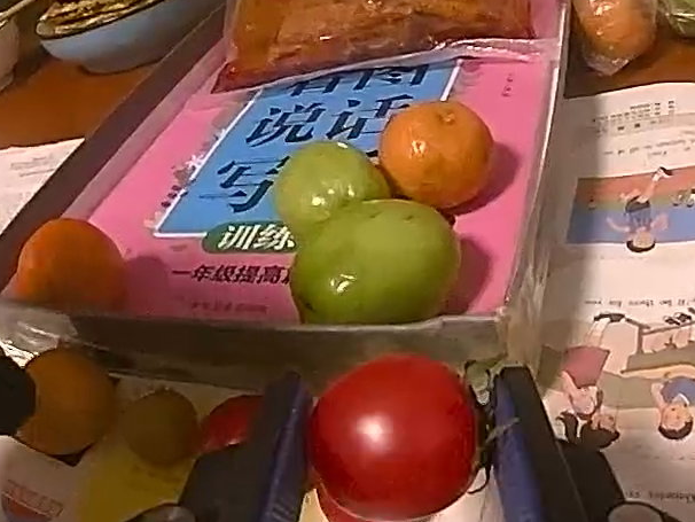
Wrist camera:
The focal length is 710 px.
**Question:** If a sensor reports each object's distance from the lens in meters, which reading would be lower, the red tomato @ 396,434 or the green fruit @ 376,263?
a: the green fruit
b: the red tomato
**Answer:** b: the red tomato

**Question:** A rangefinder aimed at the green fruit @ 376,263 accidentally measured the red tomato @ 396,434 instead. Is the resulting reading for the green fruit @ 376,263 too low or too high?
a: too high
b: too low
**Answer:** b: too low

